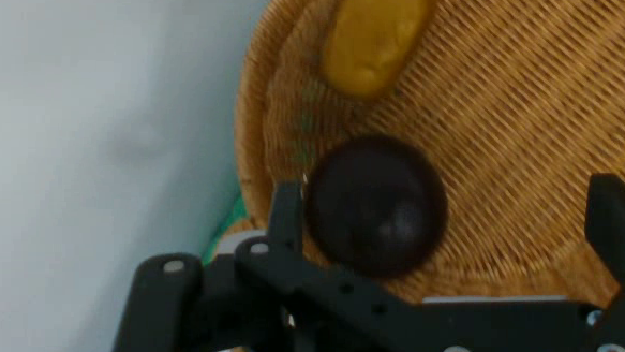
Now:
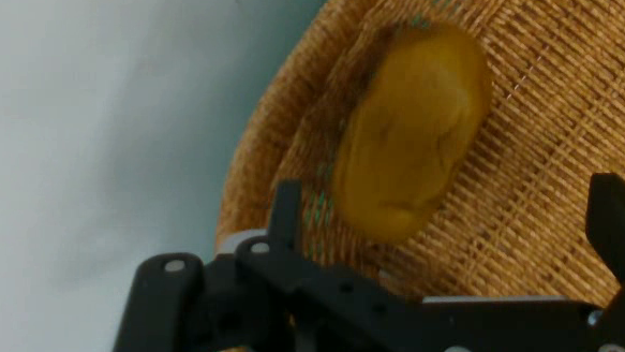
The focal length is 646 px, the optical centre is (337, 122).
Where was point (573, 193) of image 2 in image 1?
[491, 83]
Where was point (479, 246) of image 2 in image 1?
[424, 121]
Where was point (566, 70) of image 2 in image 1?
[493, 0]
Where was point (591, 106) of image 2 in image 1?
[508, 24]
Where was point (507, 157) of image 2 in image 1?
[448, 59]
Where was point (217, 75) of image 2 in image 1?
[245, 0]
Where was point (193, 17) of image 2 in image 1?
out of view
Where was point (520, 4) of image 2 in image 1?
out of view
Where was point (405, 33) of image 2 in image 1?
out of view
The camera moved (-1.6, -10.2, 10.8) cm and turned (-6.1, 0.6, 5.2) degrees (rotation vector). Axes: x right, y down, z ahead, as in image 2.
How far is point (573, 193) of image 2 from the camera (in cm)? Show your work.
Same point in image 1: (491, 83)
Lens distortion: small
With the camera's turn undone = (491, 83) rotated by (6.1, -0.6, -5.2) degrees = (479, 0)
Shift in y = 0 − 193 = -193 px
Pixels from centre = 0 − 122 = -122 px
Depth = (focal length × move down − pixels from centre × move ahead) / shift = (646 × (-10.2) − (-122) × 10.8) / (-193) = (-6589.2 − (-1317.6)) / (-193) = -5271.6 / (-193) = 27.3 cm
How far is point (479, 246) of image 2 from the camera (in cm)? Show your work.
Same point in image 1: (424, 121)
Lens distortion: small
With the camera's turn undone = (424, 121) rotated by (6.1, -0.6, -5.2) degrees = (414, 44)
Shift in y = 44 − 246 = -202 px
Pixels from centre = 44 − 122 = -78 px
Depth = (focal length × move down − pixels from centre × move ahead) / shift = (646 × (-10.2) − (-78) × 10.8) / (-202) = (-6589.2 − (-842.4)) / (-202) = -5746.8 / (-202) = 28.4 cm
